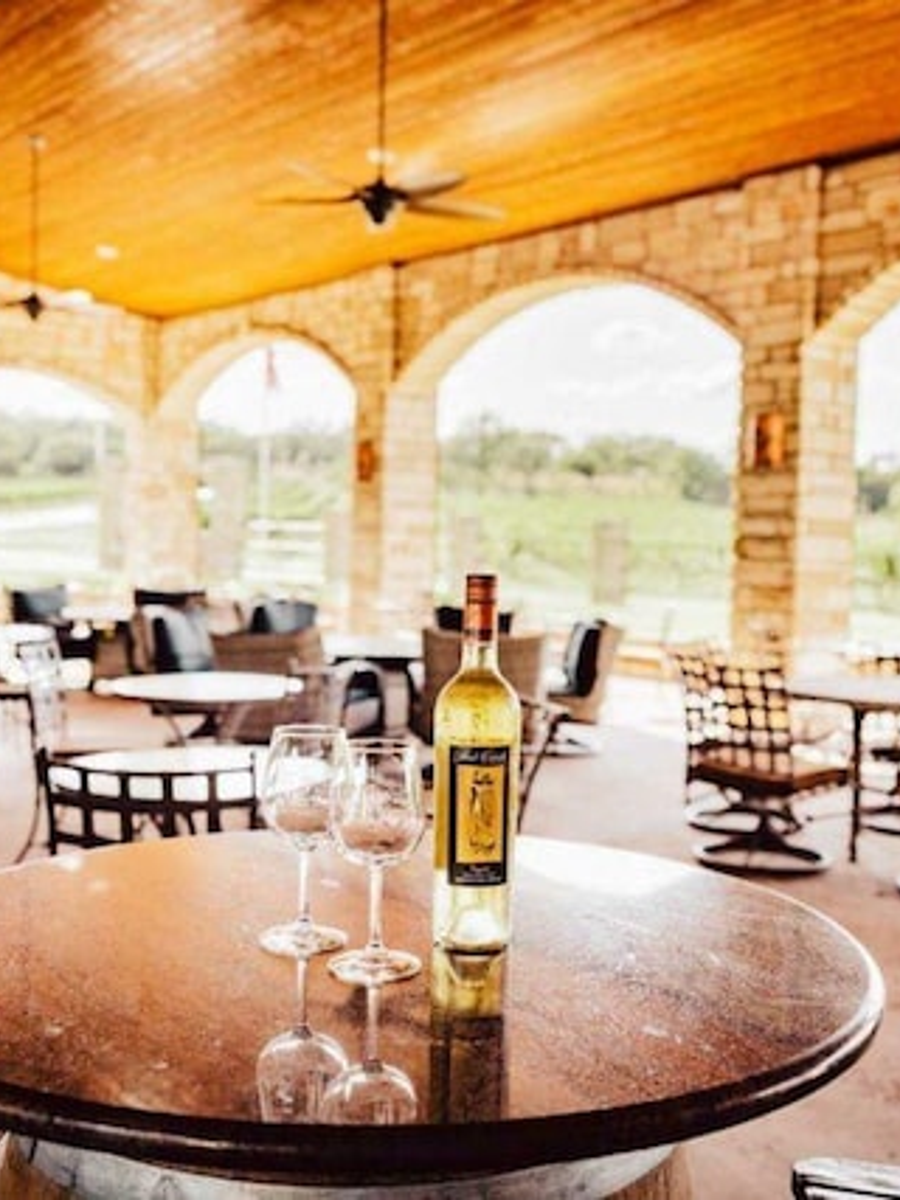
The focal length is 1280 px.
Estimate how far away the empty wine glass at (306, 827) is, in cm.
129.6
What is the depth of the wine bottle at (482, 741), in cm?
129.8
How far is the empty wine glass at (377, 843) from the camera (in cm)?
125.7
